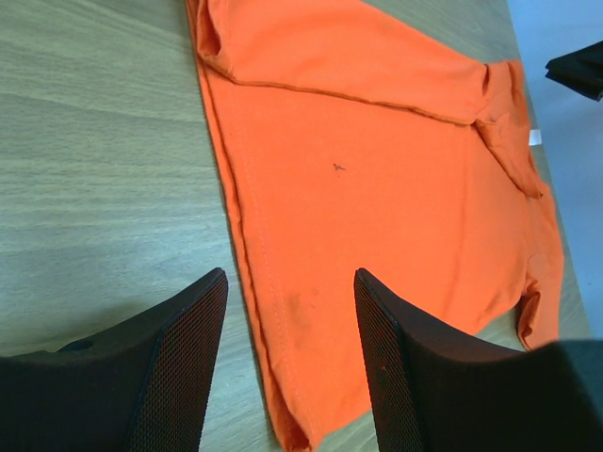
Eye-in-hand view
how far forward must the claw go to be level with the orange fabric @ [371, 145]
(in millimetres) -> 177mm
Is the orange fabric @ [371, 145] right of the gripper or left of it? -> right
